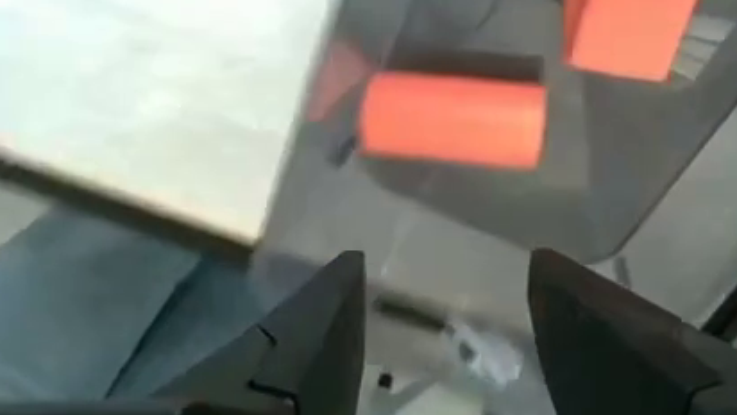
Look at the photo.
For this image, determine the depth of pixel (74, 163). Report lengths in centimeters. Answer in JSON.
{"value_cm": 29.5}

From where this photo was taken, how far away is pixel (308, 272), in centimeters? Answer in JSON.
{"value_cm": 29.6}

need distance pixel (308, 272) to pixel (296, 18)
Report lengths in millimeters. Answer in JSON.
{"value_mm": 128}

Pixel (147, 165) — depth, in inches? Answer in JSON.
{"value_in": 11.2}

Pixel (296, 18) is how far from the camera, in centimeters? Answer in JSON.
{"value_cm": 22.2}

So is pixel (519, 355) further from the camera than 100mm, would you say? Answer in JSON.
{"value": true}

